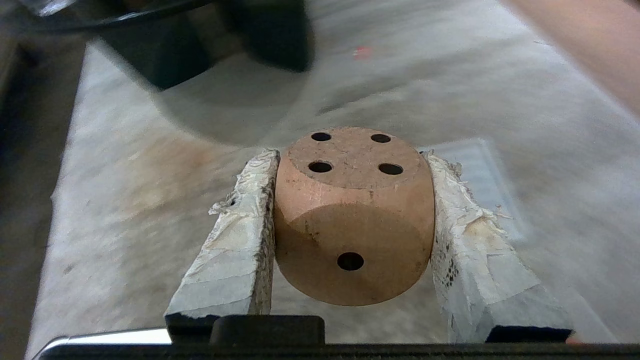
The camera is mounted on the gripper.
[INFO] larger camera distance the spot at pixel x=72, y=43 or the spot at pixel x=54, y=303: The spot at pixel x=72, y=43.
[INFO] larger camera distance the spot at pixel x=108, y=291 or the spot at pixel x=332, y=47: The spot at pixel x=332, y=47.
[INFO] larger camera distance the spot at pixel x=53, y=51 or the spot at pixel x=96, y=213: The spot at pixel x=53, y=51.
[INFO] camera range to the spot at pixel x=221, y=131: 99 cm.
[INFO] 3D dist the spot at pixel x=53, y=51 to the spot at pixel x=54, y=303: 107 cm.
